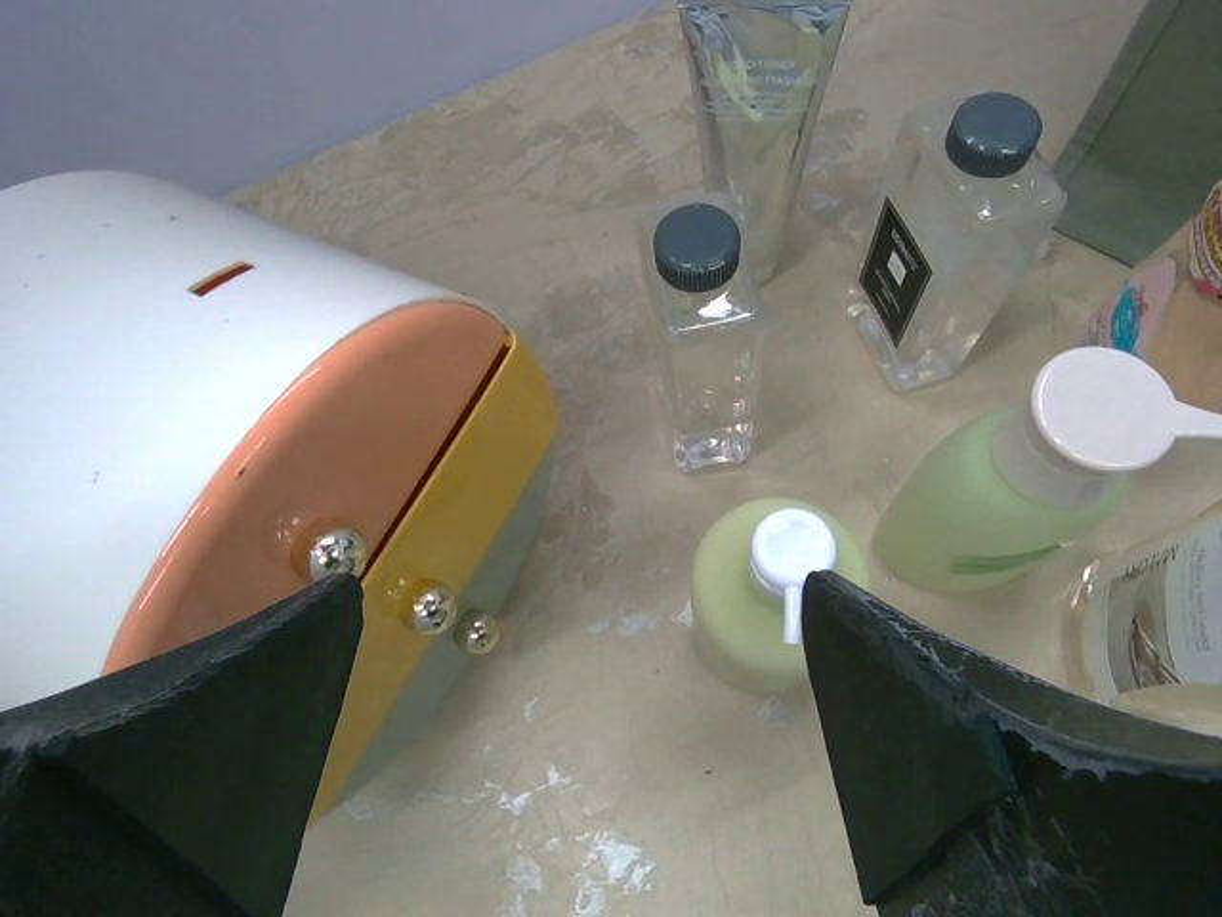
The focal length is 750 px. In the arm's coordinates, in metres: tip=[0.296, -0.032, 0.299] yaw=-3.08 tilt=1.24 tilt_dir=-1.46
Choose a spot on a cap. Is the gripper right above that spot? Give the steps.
Cap: at (995, 132)
Where the gripper would land: (668, 715)
Gap right in the image ≈ 0.152 m
Gap up in the image ≈ 0.211 m
Image right, in the arm's axes = (cos(yaw), sin(yaw)) = (cos(-3.08), sin(-3.08)) = (-0.998, -0.062)
Image up, in the arm's axes = (-sin(yaw), cos(yaw)) = (0.062, -0.998)
Move = gap right · image right + gap up · image up = 0.152 · (-0.998, -0.062) + 0.211 · (0.062, -0.998) = (-0.139, -0.220) m
New position = tip + move = (0.296, -0.032) + (-0.139, -0.220) = (0.157, -0.252) m
Length of the move = √((-0.139)² + (-0.220)²) = 0.260 m
Lined up (within 0.02 m)? 0.260 ≥ 0.02, so no
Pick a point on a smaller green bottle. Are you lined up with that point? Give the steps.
Smaller green bottle: at (1020, 482)
Where the gripper would land: (668, 715)
Gap right in the image ≈ 0.148 m
Gap up in the image ≈ 0.072 m
Image right, in the arm's axes = (cos(yaw), sin(yaw)) = (cos(-3.08), sin(-3.08)) = (-0.998, -0.062)
Image up, in the arm's axes = (-sin(yaw), cos(yaw)) = (0.062, -0.998)
Move = gap right · image right + gap up · image up = 0.148 · (-0.998, -0.062) + 0.072 · (0.062, -0.998) = (-0.143, -0.081) m
New position = tip + move = (0.296, -0.032) + (-0.143, -0.081) = (0.153, -0.113) m
Length of the move = √((-0.143)² + (-0.081)²) = 0.164 m
Lined up (within 0.02 m)? 0.164 ≥ 0.02, so no
